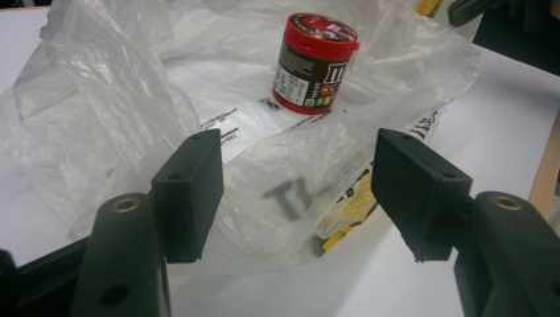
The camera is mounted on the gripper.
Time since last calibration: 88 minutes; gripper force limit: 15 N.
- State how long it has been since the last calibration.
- It has been 88 minutes since the last calibration.
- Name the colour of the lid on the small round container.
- Red
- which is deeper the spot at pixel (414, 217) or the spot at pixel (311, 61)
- The spot at pixel (311, 61) is deeper.
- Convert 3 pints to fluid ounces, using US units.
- 48 US fluid ounces
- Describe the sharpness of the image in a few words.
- Slightly soft and grainy
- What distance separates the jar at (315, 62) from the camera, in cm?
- I'd say 24.2 cm.
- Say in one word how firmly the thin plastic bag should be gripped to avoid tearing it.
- Gently
